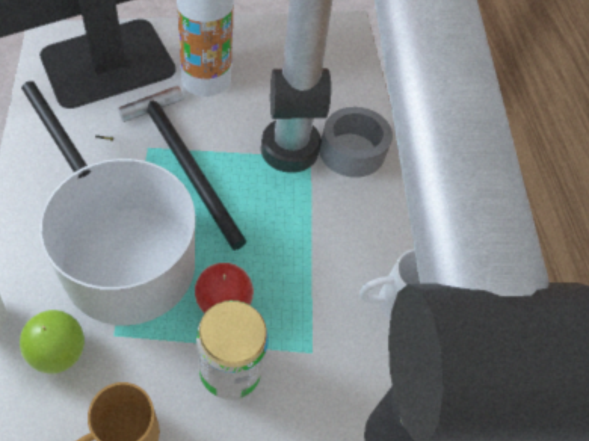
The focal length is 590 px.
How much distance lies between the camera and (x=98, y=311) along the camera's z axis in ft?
2.392

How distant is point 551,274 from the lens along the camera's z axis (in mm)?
820

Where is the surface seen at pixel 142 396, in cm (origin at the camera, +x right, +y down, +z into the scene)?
(-17.7, 20.5, 65.8)

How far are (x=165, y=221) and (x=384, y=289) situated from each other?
1.066ft

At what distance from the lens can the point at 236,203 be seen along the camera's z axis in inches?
35.27

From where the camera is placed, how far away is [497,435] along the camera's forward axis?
25.8 centimetres

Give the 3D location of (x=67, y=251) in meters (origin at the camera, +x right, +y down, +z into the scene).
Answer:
(-0.331, 0.045, 0.809)

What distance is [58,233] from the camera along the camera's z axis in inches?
30.26

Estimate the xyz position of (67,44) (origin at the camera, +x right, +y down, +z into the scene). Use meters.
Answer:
(-0.420, -0.328, 1.036)

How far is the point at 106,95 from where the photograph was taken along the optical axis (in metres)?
0.979

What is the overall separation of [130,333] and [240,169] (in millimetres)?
318

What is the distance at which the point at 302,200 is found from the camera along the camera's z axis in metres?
0.913

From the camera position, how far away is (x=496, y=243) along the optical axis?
0.916 ft

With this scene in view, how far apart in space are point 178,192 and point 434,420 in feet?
1.913

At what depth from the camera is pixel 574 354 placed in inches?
9.95
